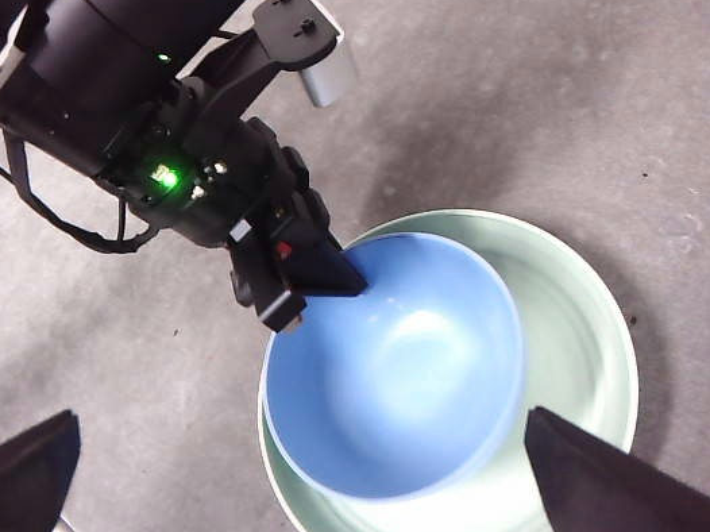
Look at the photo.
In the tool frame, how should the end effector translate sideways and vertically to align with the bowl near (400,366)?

right: 5.5 centimetres, down: 9.8 centimetres

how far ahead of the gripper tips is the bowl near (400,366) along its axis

20.0 centimetres

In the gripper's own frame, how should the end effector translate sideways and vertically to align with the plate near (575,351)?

right: 13.7 centimetres, down: 7.2 centimetres

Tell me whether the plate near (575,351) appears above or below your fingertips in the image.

above

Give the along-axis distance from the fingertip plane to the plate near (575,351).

17.0 centimetres

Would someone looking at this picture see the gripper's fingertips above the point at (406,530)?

yes

